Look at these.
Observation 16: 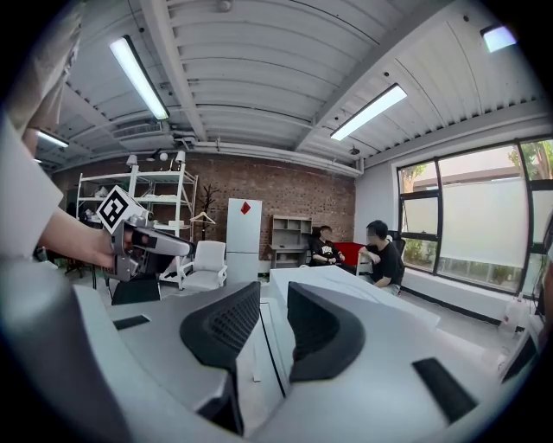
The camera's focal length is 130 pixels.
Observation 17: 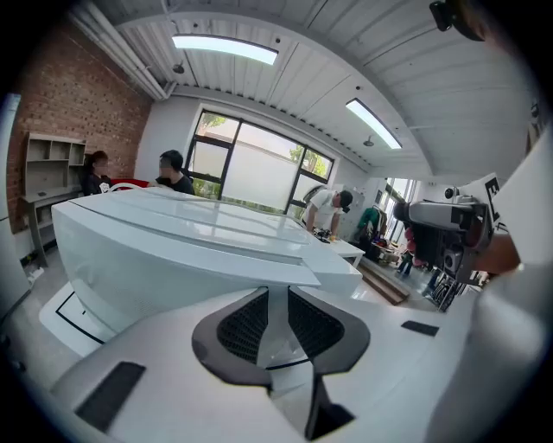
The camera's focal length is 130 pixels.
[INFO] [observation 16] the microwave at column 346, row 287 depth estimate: 0.35 m
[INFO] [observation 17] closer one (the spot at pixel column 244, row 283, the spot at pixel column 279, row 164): the spot at pixel column 244, row 283
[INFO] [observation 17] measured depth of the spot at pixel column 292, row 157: 3.09 m
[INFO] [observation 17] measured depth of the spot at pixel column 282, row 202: 3.42 m
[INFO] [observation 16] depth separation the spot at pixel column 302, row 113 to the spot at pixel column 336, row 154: 1.19 m
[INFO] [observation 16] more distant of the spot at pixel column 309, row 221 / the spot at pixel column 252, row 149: the spot at pixel column 309, row 221
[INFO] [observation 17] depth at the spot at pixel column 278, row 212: 3.47 m
